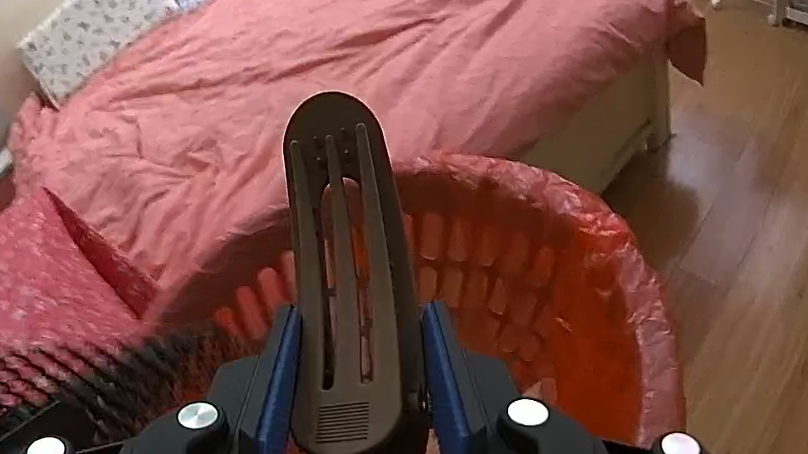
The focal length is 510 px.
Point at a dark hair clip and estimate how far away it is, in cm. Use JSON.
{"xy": [350, 282], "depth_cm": 11.8}
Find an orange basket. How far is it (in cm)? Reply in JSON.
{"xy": [615, 249], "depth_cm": 18.3}
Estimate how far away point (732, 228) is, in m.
0.866
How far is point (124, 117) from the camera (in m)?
1.321
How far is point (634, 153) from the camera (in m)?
1.091
